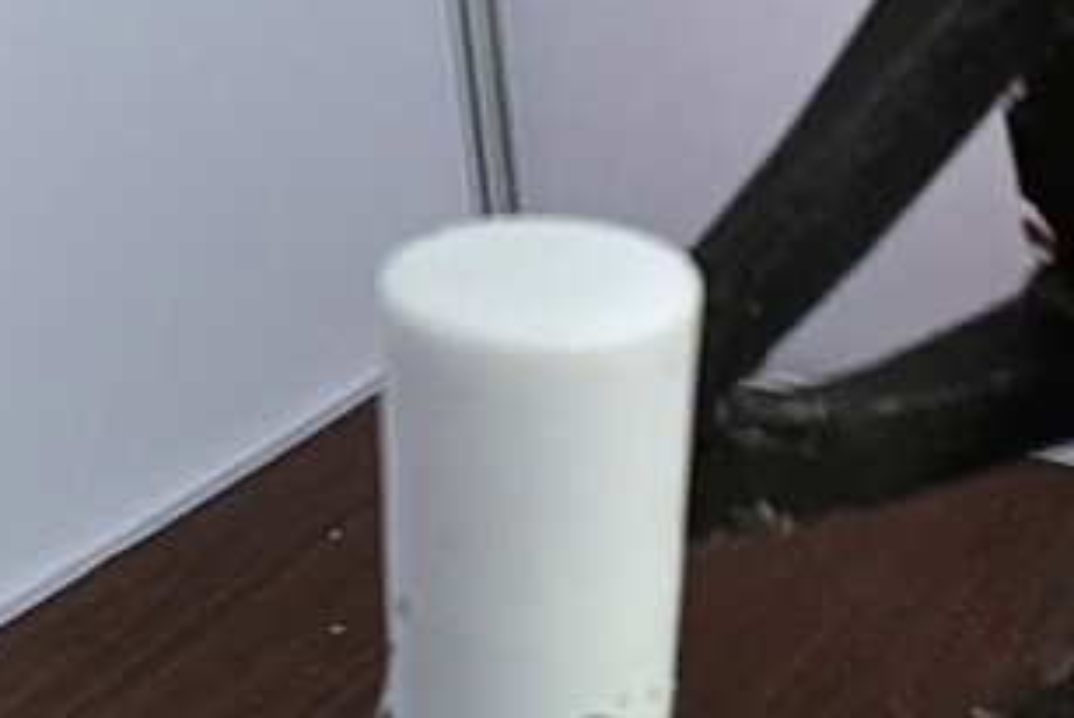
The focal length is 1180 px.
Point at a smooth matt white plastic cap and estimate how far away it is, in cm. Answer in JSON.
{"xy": [537, 330], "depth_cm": 4.9}
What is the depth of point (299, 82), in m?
0.780
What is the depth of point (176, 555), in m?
0.661
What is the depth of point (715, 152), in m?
0.805
